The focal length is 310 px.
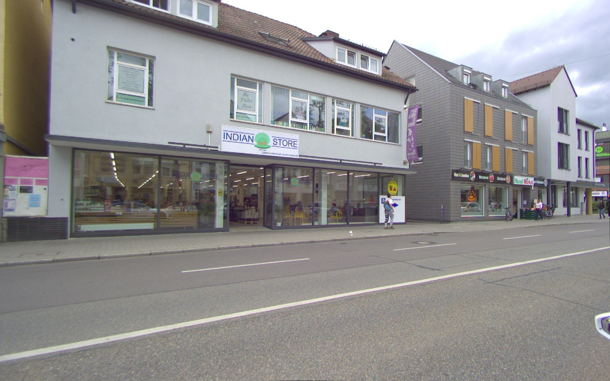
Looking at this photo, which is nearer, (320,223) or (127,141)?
(127,141)

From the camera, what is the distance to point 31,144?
43.0 ft

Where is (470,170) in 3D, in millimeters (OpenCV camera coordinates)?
(11393, -1486, 21870)

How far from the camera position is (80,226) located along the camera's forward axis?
11016 millimetres

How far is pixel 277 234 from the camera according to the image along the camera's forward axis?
12.3 metres

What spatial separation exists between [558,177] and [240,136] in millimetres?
32691

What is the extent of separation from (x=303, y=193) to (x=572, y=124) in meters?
35.1

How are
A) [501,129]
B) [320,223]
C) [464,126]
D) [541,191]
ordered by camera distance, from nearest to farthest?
[320,223]
[464,126]
[501,129]
[541,191]

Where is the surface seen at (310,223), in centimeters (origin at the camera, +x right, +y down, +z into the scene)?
(17, 148, 1564)

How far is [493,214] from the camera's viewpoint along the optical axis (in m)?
23.4

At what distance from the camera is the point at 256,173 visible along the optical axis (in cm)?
2242

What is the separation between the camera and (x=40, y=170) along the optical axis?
33.5 ft

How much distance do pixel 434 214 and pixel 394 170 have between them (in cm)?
562

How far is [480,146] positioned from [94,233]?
77.7 feet

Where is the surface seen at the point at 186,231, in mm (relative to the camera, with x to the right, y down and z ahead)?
(-4725, 1453, 12272)

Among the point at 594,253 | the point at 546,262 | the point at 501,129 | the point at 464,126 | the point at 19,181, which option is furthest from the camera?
the point at 501,129

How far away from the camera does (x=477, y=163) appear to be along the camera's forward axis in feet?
73.5

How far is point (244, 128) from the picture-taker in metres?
12.7

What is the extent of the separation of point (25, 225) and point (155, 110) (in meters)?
5.49

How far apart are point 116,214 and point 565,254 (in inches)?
572

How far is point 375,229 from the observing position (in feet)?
47.5

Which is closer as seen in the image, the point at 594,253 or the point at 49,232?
the point at 594,253

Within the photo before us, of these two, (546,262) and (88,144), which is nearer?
(546,262)
